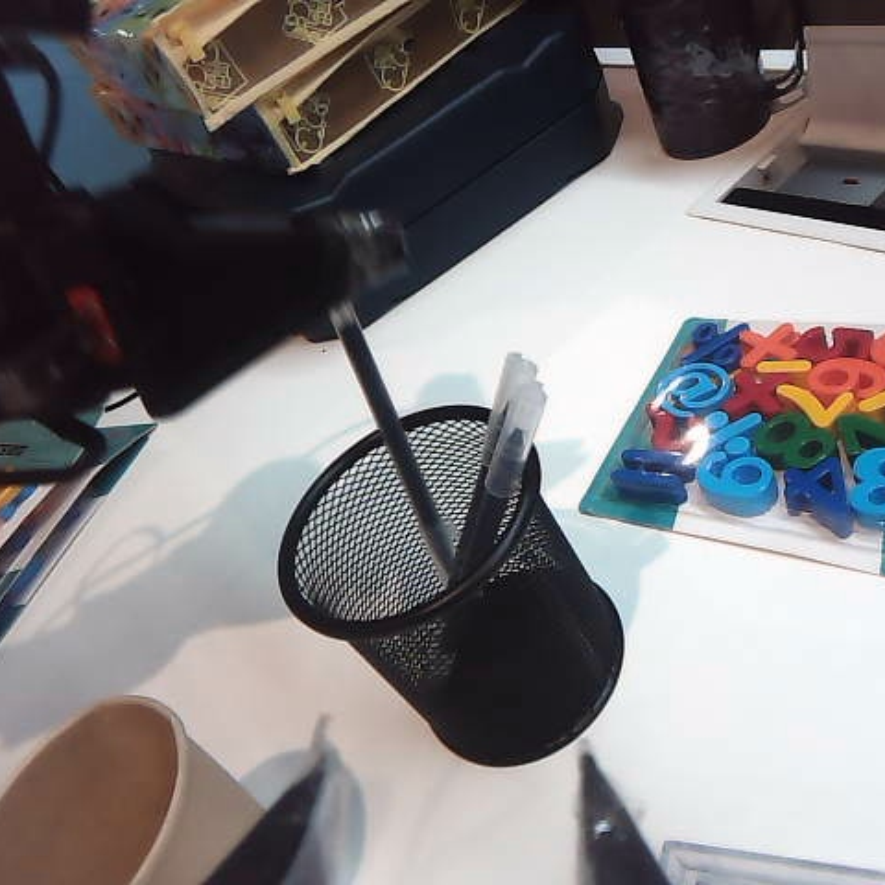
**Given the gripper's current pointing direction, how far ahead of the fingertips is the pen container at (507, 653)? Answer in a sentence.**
In the gripper's forward direction, the gap from the tips to the pen container measures 12.7 centimeters.

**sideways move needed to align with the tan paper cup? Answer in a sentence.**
Centering the tool tip on the tan paper cup calls for a sideways translation of 12.7 centimeters to the left.

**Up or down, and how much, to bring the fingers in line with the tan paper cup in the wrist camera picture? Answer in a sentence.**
In the wrist camera image, the vertical offset of the tan paper cup from the gripper's pointing line is 16.3 centimeters down.

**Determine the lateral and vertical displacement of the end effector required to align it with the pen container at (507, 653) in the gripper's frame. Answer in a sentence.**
In the end effector's frame, pointing the fingers straight at the pen container at (507, 653) calls for a shift of 0.1 centimeters to the left and 11.3 centimeters down.

